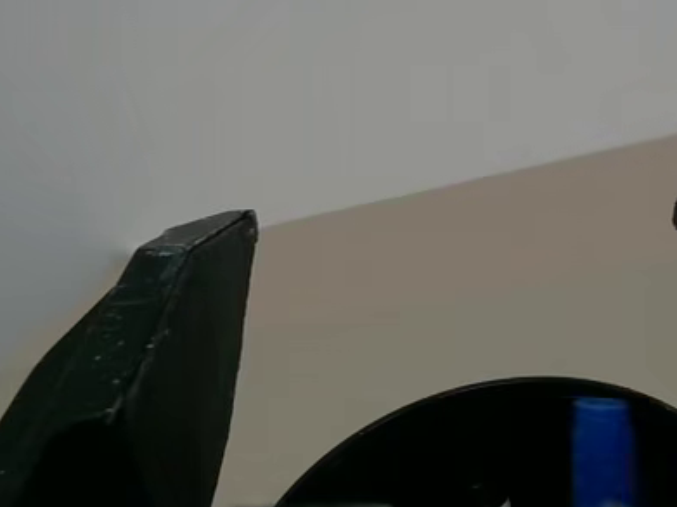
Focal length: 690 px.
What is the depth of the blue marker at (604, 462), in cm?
20.5
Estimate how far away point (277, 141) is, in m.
0.614
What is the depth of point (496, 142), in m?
0.583
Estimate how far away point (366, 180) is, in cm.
61.5
